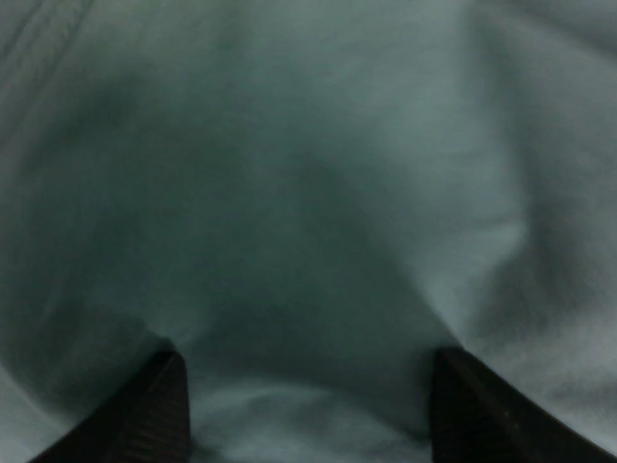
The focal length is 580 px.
> Depth of the spot at pixel (x=304, y=224) from the viewer?
roughly 0.12 m
> Depth of the spot at pixel (x=524, y=174) from the viewer?
roughly 0.12 m
> Depth of the spot at pixel (x=209, y=194) from the viewer?
roughly 0.12 m
> Depth of the spot at pixel (x=210, y=410) from the viewer?
roughly 0.13 m
> Depth of the spot at pixel (x=411, y=193) from the viewer?
roughly 0.12 m
> Depth of the spot at pixel (x=371, y=166) from the viewer?
roughly 0.12 m
> Estimate, in the real 3D scene, the distance from the spot at pixel (x=371, y=166) to the spot at pixel (x=524, y=174).
roughly 0.03 m
